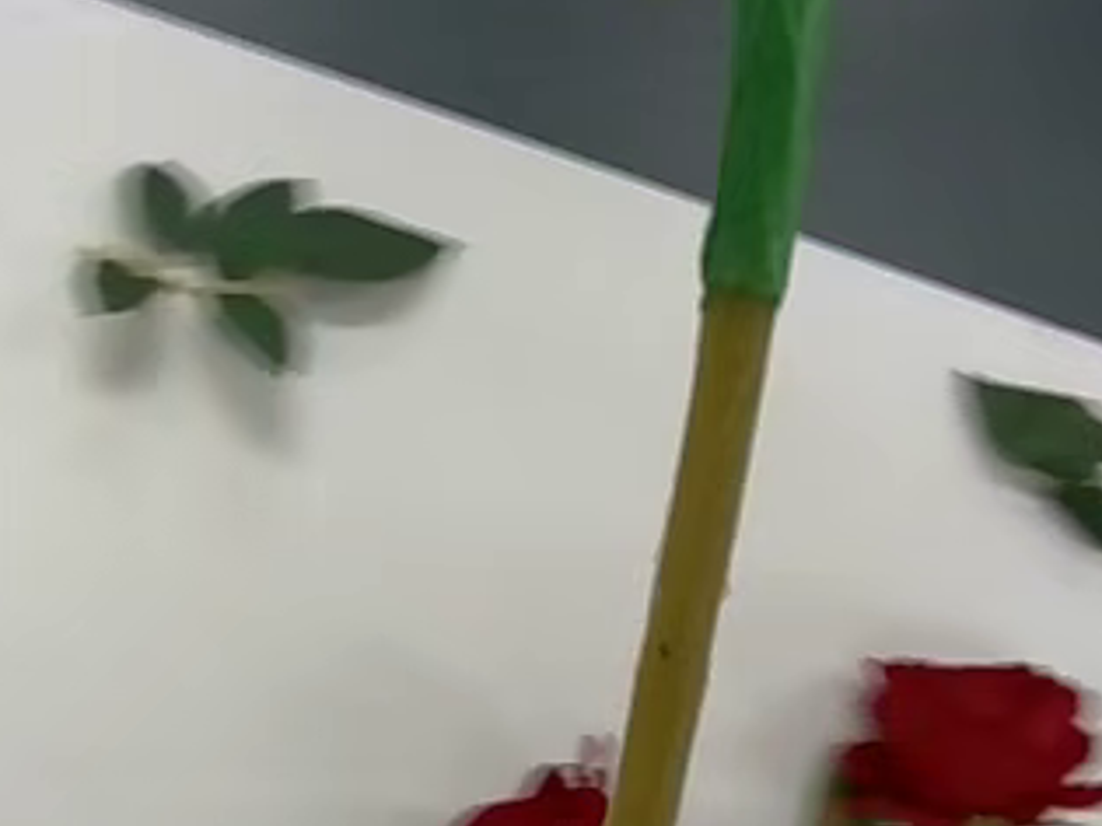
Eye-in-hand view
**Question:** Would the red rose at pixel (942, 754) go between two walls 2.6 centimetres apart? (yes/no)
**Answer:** No.

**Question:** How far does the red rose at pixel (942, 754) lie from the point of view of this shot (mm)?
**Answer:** 463 millimetres.

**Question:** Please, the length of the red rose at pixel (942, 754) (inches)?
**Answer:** 3.3 inches.

